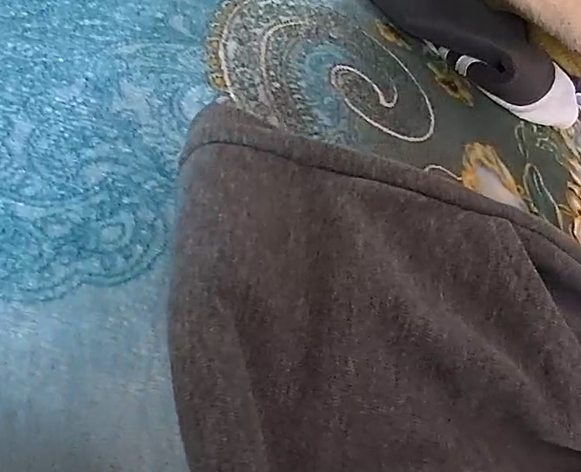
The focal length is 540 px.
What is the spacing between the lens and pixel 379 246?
0.17m

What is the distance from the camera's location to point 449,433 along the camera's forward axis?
0.15 metres

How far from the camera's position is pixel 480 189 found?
32.2 cm

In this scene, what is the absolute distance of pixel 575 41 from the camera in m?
0.33

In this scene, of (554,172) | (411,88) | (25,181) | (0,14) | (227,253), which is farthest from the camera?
(554,172)

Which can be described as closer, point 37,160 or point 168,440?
point 168,440

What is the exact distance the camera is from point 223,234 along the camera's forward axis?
0.15 meters

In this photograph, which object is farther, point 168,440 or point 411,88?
point 411,88

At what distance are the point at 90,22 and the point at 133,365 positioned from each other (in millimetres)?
167

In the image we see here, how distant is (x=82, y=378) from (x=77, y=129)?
99mm

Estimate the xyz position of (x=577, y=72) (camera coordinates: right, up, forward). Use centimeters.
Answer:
(25.9, 16.1, 42.7)

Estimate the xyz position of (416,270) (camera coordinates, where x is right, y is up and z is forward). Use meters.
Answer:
(0.040, -0.010, 0.167)

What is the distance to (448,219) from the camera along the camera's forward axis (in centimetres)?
17.5

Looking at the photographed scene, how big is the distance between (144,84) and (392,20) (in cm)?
21.3

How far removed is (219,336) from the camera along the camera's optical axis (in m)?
0.13

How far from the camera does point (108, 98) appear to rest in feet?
0.69

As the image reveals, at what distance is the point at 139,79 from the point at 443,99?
8.47 inches

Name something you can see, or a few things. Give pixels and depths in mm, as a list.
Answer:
- grey sweatshirt (407, 355): 153 mm
